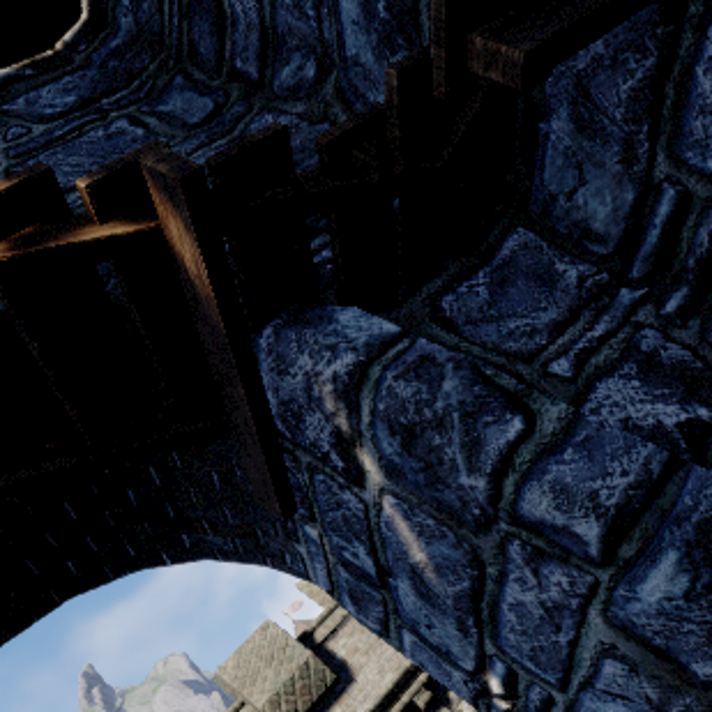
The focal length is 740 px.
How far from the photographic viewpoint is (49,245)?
8.80 ft

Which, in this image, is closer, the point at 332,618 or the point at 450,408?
the point at 450,408

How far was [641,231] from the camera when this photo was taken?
3355 millimetres

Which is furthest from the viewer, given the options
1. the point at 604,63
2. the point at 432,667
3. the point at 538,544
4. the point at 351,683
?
the point at 351,683

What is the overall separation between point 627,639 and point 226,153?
221cm

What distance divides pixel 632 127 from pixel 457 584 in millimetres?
2118

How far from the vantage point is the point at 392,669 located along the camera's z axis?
1349cm

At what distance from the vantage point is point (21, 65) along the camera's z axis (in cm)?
540

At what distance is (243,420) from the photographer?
129 inches

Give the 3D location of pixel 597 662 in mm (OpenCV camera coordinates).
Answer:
(967, 1225, 2691)

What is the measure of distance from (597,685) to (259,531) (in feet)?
7.69

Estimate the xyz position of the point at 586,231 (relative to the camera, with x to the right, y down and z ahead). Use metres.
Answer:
(1.11, -0.57, 3.53)

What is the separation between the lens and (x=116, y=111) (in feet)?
16.1

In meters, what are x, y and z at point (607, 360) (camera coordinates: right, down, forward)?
(1.09, 0.03, 3.10)

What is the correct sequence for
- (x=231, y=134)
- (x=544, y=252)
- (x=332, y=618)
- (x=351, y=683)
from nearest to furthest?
(x=544, y=252) < (x=231, y=134) < (x=351, y=683) < (x=332, y=618)

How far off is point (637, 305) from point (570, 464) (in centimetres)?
119

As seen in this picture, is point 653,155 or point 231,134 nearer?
point 653,155

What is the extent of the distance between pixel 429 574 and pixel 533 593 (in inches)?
26.8

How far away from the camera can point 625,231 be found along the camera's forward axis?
341 cm

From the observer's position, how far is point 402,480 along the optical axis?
2.96m

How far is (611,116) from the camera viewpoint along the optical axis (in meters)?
3.27

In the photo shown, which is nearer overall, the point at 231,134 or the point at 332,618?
the point at 231,134

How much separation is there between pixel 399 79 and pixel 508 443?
4.14 ft
